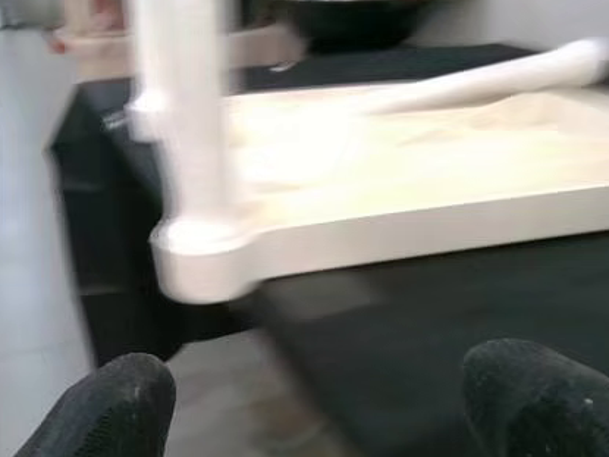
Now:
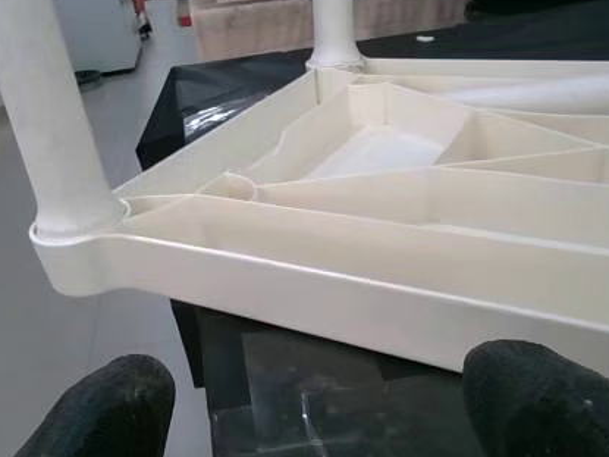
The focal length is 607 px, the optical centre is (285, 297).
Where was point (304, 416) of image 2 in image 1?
hidden
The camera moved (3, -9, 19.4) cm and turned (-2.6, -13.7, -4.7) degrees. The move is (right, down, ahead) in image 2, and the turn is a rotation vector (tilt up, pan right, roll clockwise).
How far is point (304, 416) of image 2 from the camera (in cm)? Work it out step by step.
In image 1: hidden, so can't triangulate
Depth ~ 22.2 cm
